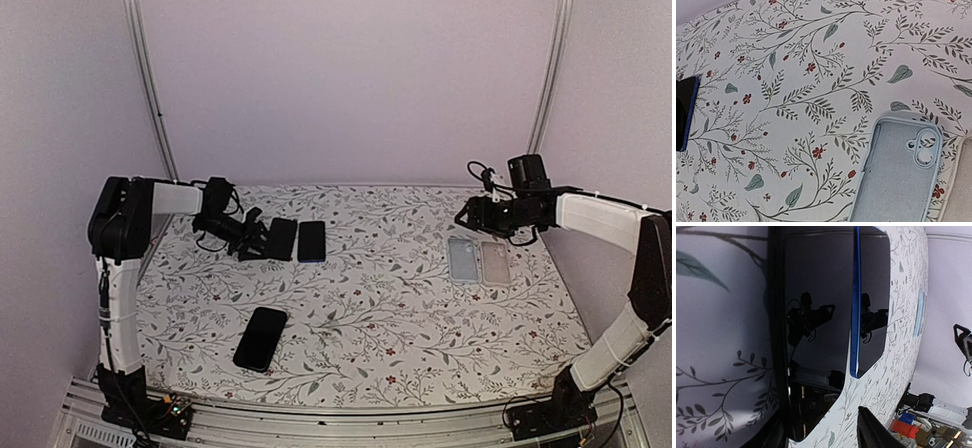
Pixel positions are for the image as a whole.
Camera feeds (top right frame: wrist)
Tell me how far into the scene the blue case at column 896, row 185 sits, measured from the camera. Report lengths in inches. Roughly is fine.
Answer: 8 inches
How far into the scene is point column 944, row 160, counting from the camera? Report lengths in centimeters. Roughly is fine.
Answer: 20 centimeters
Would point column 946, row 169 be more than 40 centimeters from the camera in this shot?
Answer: no
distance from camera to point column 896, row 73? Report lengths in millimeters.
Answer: 252 millimeters
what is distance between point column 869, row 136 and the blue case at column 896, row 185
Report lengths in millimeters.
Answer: 60 millimeters
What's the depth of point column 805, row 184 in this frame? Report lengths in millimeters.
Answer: 250 millimeters
